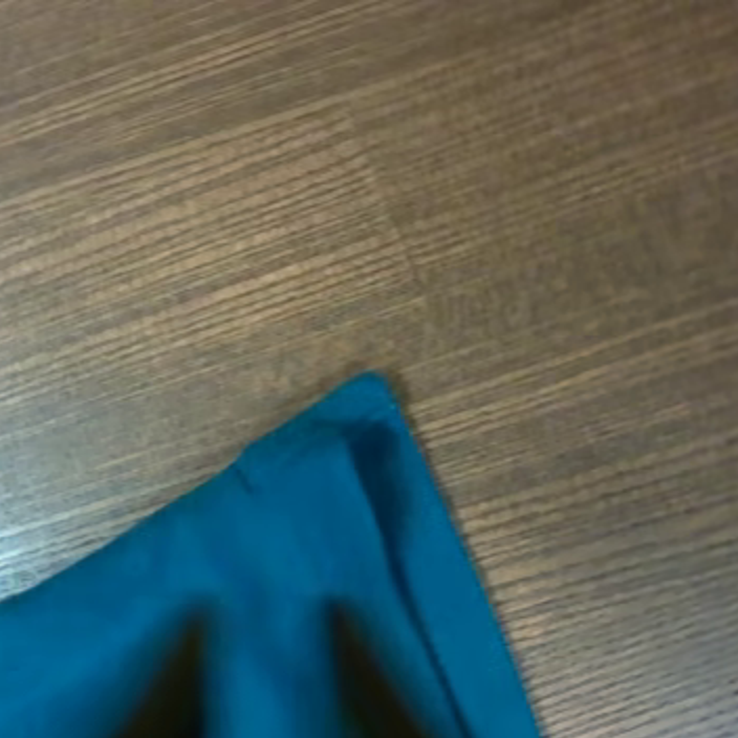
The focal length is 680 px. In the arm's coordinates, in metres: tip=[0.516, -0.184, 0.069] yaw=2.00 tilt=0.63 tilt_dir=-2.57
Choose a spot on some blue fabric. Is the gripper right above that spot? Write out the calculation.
Blue fabric: at (313, 527)
Going straight down, the gripper lands at: (311, 574)
Error right in the image ≈ 0.001 m
Error up in the image ≈ 0.012 m
Image right, in the arm's axes = (cos(yaw), sin(yaw)) = (cos(2.00), sin(2.00)) = (-0.416, 0.909)
Image up, in the arm's axes = (-sin(yaw), cos(yaw)) = (-0.909, -0.416)
Move = error right * image right + error up * image up = 0.001 * (-0.416, 0.909) + 0.012 * (-0.909, -0.416) = (-0.011, -0.004) m
New position = tip + move = (0.516, -0.184) + (-0.011, -0.004) = (0.505, -0.188) m
Distance to move = sqrt((-0.011)^2 + (-0.004)^2) = 0.012 m
Lined up (within 0.02 m)? 0.012 < 0.02, so yes
